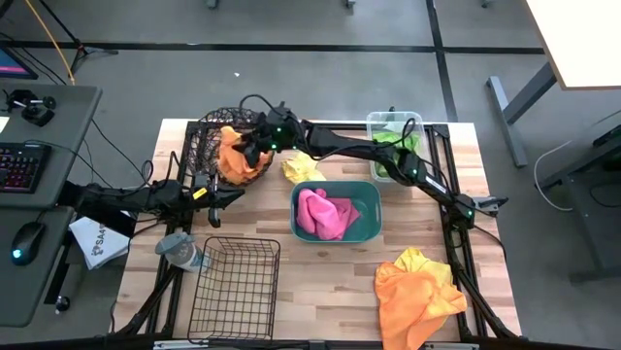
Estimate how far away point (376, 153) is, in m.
0.77
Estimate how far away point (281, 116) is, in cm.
76.9
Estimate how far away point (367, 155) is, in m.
0.78
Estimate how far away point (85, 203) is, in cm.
88.5
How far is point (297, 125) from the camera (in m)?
0.78
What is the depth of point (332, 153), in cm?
81.8
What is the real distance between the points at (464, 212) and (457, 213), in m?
0.02
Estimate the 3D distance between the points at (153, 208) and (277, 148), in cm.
37.3
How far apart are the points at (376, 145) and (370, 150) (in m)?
0.02
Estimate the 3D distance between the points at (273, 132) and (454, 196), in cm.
55.3
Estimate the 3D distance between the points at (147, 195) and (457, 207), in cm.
88.0
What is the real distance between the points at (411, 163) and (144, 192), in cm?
73.7
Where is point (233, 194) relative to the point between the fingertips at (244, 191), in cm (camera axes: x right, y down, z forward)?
-2.7, 1.0, -1.7
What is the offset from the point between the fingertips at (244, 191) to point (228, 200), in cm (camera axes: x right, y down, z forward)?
-4.4, 2.8, -0.4
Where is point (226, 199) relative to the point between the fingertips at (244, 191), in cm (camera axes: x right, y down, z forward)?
-4.9, 2.5, -0.6
